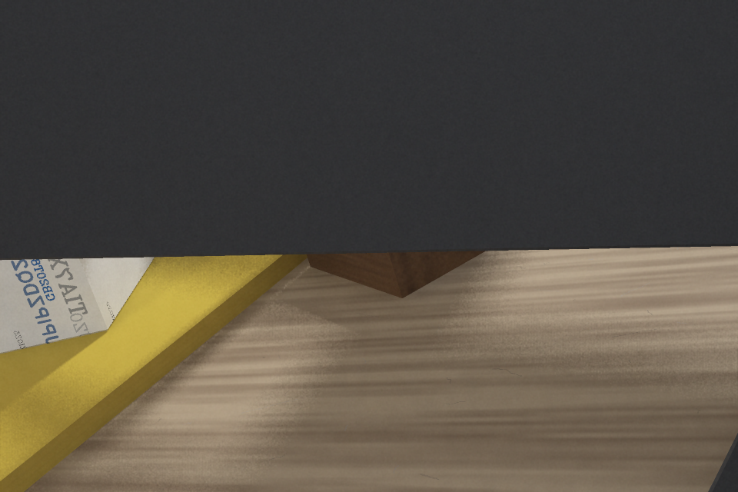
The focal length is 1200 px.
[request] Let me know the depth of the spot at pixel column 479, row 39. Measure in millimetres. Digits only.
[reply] 203
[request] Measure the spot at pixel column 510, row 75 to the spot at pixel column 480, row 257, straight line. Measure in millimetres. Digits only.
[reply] 220
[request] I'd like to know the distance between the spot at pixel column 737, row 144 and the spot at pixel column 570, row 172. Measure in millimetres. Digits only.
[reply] 30
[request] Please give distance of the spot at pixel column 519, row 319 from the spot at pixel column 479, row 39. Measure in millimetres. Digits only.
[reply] 178
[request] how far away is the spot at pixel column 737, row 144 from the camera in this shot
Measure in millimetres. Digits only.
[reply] 188
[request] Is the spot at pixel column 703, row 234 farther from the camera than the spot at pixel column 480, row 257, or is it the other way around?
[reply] spot at pixel column 480, row 257
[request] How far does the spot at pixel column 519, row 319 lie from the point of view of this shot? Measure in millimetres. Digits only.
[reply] 370
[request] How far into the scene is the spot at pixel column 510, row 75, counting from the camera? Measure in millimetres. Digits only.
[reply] 203
